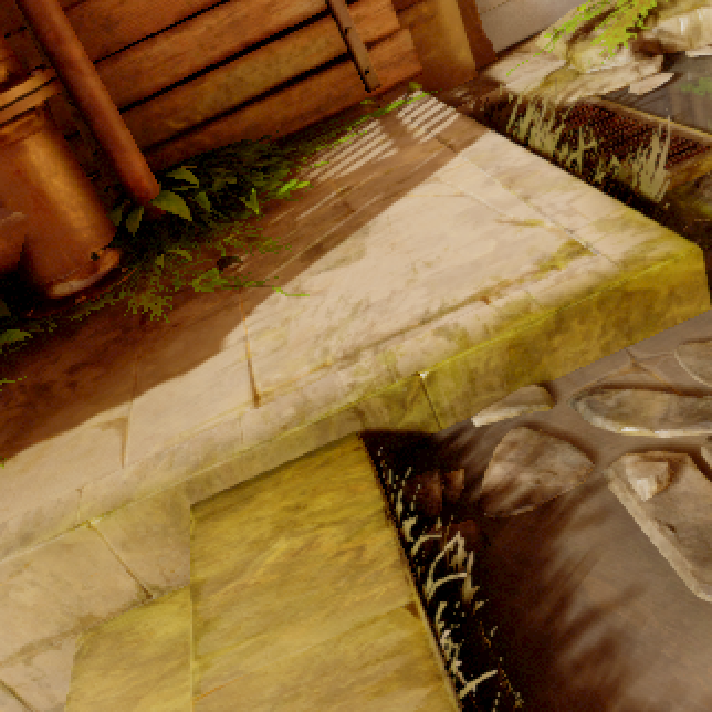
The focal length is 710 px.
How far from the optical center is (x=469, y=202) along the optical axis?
2.52 m

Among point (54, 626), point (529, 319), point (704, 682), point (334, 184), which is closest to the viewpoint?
point (704, 682)

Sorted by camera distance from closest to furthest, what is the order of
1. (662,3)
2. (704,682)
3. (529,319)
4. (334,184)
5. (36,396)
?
(704,682), (529,319), (36,396), (334,184), (662,3)

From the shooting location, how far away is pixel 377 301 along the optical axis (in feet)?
7.22

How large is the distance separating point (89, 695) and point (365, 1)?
350 cm

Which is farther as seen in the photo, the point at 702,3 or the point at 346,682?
the point at 702,3

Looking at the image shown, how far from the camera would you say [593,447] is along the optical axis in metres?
1.70

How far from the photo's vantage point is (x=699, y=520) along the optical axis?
1426 mm

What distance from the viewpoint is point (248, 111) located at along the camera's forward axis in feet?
12.7

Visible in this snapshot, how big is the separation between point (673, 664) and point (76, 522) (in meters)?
1.40

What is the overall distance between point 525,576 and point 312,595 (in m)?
0.44

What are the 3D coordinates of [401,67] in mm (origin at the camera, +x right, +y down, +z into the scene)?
(260, -1689, 4002)

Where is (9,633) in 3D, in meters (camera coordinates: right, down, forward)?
(-0.95, 0.75, 1.97)

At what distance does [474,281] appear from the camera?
2.09 m

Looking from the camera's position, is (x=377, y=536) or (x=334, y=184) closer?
(x=377, y=536)

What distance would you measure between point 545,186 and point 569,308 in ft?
2.39

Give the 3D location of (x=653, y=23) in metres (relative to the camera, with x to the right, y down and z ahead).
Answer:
(1.44, -1.63, 3.38)

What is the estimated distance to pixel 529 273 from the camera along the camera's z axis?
202 cm

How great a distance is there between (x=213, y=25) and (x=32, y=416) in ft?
7.61

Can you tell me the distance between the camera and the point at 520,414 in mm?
1873

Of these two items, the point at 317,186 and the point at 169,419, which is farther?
the point at 317,186

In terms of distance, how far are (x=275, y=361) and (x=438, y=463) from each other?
0.60 m

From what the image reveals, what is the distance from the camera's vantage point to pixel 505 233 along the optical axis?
88.5 inches
